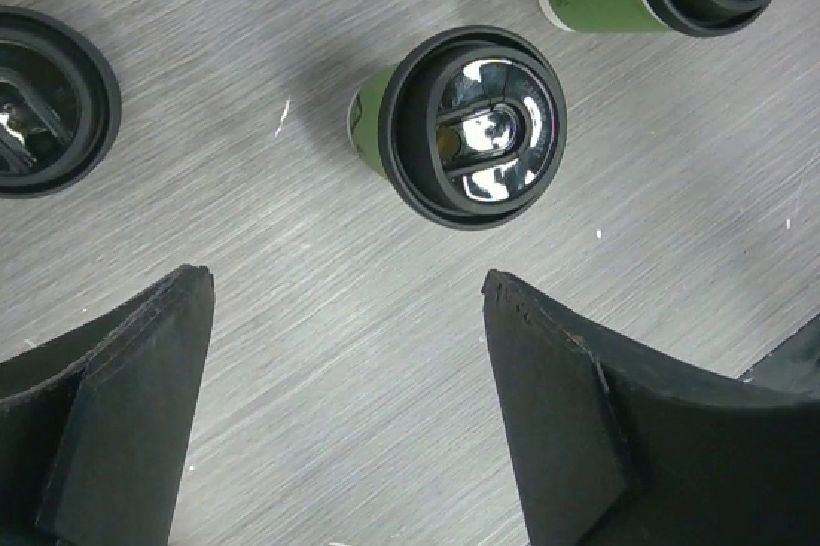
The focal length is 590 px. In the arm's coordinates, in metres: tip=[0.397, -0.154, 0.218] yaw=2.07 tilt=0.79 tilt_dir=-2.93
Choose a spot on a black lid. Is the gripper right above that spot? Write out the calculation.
Black lid: pixel (9, 98)
Spot straight below the gripper: (254, 193)
Error right in the image ≈ -0.113 m
Error up in the image ≈ 0.051 m
Image right, in the arm's axes = (cos(yaw), sin(yaw)) = (cos(2.07), sin(2.07)) = (-0.479, 0.878)
Image up, in the arm's axes = (-sin(yaw), cos(yaw)) = (-0.878, -0.479)
Move = error right · image right + error up · image up = -0.113 · (-0.479, 0.878) + 0.051 · (-0.878, -0.479) = (0.009, -0.124) m
Goal = tip + move = (0.397, -0.154) + (0.009, -0.124) = (0.406, -0.278) m
Length of the move = √(0.009² + (-0.124)²) = 0.124 m
Lined up (within 0.02 m)? 0.124 ≥ 0.02, so no
